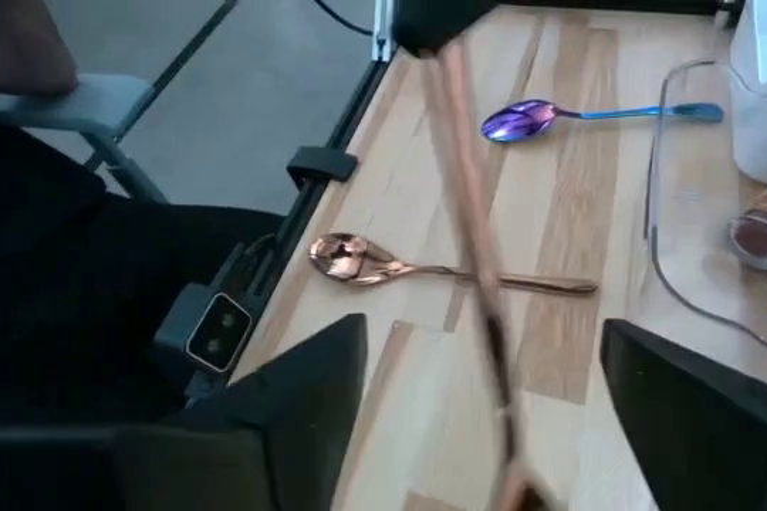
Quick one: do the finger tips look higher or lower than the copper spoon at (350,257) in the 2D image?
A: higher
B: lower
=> B
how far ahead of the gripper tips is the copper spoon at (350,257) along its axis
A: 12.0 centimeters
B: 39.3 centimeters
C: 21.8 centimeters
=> C
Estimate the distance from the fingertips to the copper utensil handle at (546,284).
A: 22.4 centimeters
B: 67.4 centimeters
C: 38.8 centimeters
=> A
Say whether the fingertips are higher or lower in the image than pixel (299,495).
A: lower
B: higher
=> B
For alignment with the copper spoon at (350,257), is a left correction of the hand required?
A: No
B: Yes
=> B
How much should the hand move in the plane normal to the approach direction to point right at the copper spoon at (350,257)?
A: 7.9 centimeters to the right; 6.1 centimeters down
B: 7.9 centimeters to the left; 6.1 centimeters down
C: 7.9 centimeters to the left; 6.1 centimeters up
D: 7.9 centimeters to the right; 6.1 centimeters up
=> B
